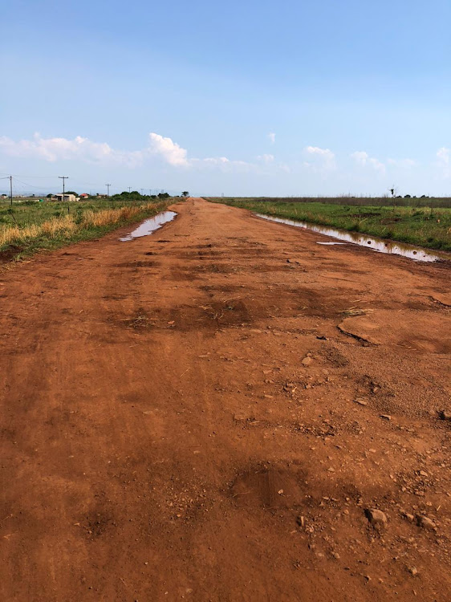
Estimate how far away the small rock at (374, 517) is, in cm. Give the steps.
Opposite edges: (366, 516), (386, 516)
Real span ≈ 12.2 cm
Span in the image = 386 − 366 = 20 px
Focal length ≈ 410 px
Distance from the camera = focal length × real span ÷ span in the image = 410 × 12.2 ÷ 20 = 250.1 cm
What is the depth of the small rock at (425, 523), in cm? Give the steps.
Opposite edges: (416, 518), (436, 528)
Real span ≈ 13.6 cm
Span in the image = √((436 − 416)² + (528 − 518)²) = 22 px
Distance from the camera = focal length × real span ÷ span in the image = 410 × 13.6 ÷ 22 = 253.5 cm
